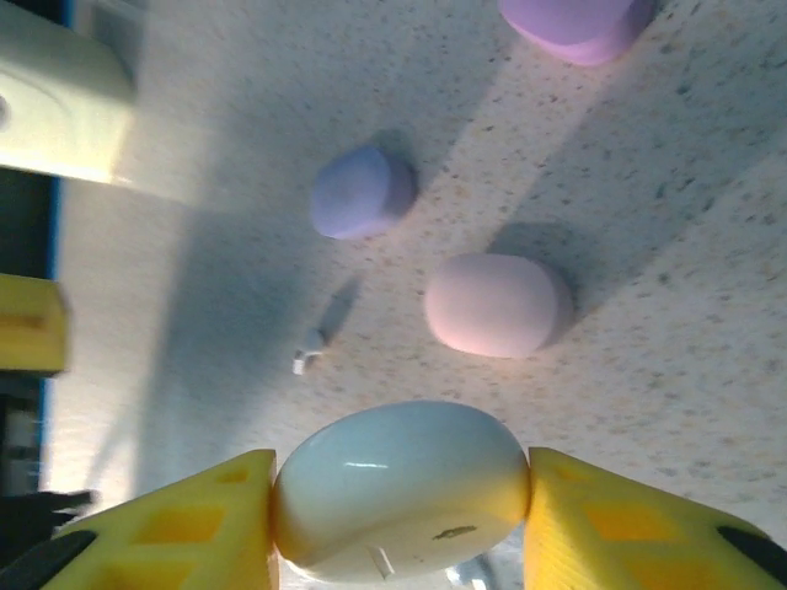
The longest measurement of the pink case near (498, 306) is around 62 mm.
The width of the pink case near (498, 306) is 40 mm.
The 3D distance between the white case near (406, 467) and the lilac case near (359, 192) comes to 180 mm.
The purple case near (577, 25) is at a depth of 171 mm.
